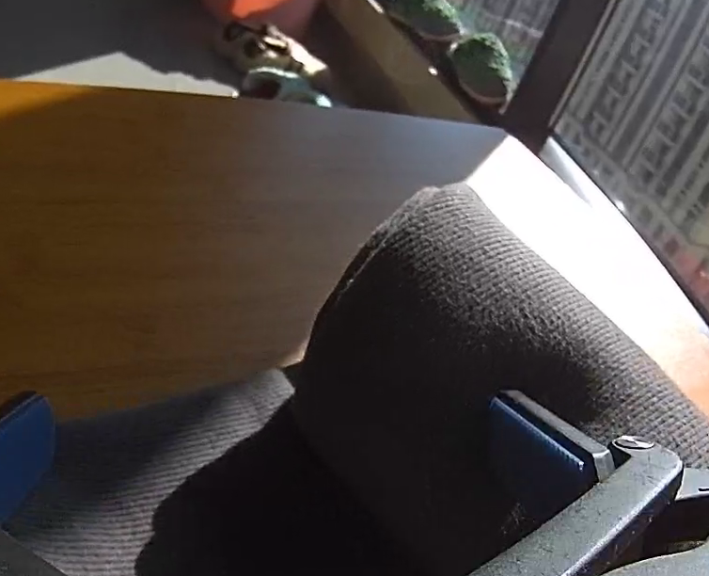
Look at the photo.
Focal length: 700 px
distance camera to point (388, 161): 1.3 ft
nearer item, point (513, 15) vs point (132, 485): Point (132, 485)
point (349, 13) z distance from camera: 6.5 ft
